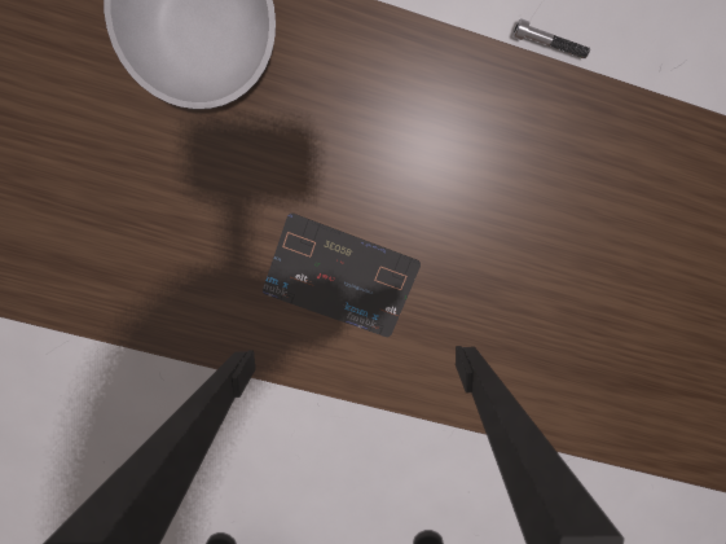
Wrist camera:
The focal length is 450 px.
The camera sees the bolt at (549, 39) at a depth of 0.238 m.
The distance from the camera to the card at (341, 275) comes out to 0.275 m.
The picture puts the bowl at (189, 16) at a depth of 0.237 m.
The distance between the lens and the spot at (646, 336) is 0.288 m.
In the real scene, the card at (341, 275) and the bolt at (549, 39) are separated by 0.172 m, point to point.
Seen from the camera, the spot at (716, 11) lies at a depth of 0.242 m.
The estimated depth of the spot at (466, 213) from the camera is 0.268 m.
